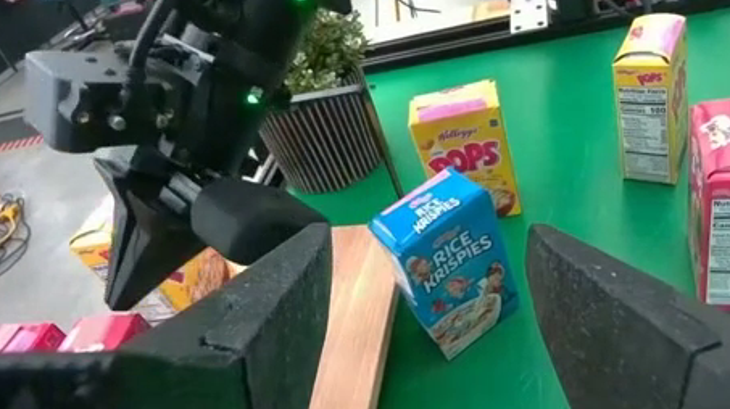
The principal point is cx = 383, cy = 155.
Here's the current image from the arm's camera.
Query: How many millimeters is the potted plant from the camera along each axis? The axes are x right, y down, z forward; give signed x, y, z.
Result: (-62, -21, 539)
